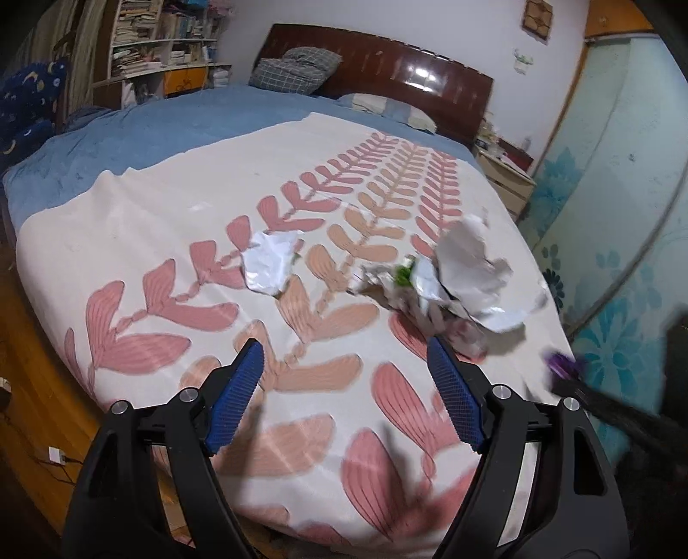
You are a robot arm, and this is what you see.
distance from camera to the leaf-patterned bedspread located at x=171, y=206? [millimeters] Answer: About 312 millimeters.
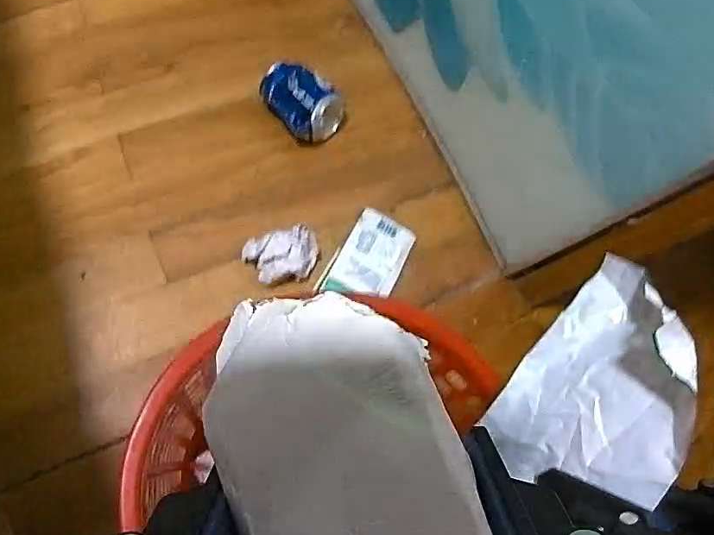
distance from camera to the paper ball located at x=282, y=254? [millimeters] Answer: About 567 millimeters.
